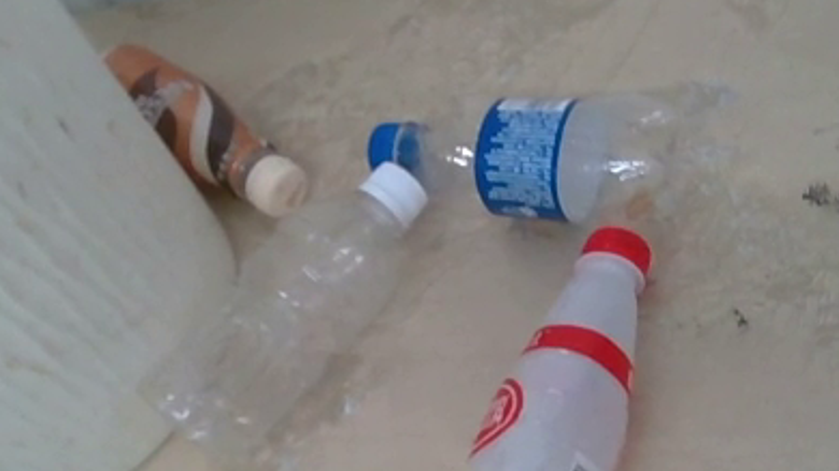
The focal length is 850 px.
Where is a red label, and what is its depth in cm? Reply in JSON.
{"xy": [506, 405], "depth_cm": 32.5}
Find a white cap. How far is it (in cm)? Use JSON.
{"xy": [392, 183], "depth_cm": 41.3}
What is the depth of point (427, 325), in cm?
41.6
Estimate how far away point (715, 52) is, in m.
0.444
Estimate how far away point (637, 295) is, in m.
0.370
